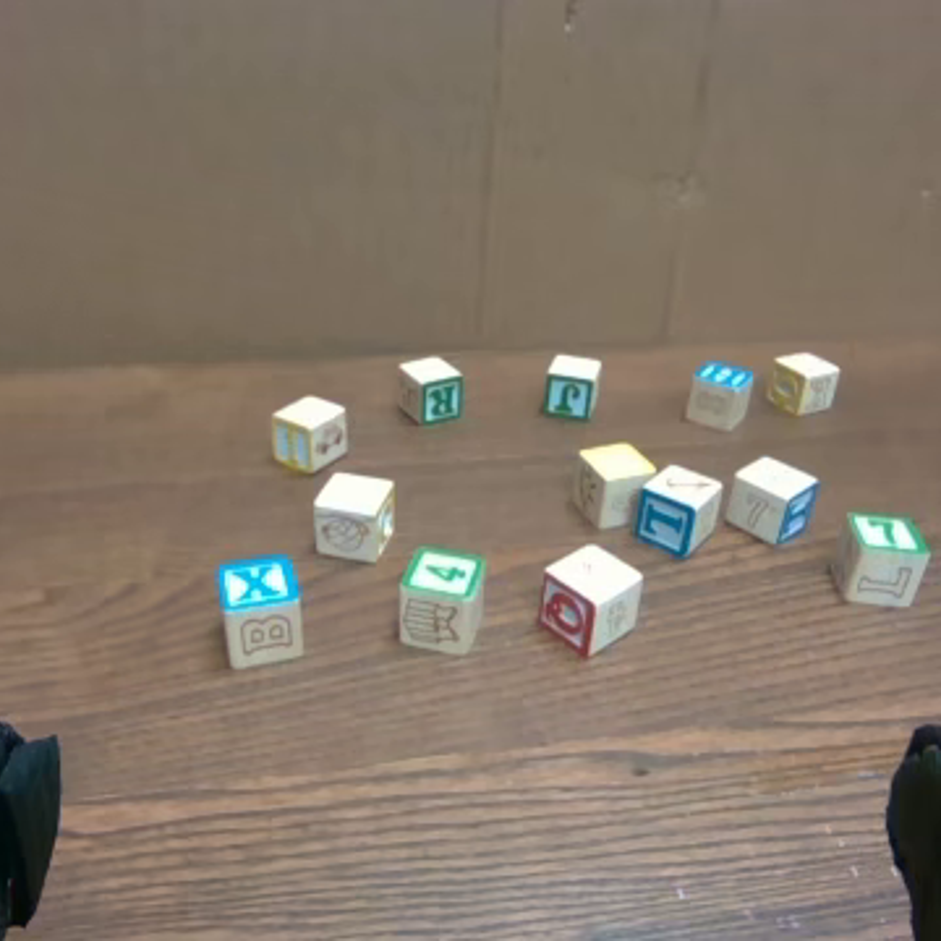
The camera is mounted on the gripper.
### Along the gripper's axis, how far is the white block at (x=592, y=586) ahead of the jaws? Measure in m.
around 0.222 meters

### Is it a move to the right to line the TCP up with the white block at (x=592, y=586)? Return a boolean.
true

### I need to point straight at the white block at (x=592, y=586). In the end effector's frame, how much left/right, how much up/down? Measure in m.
right by 0.062 meters / down by 0.123 meters

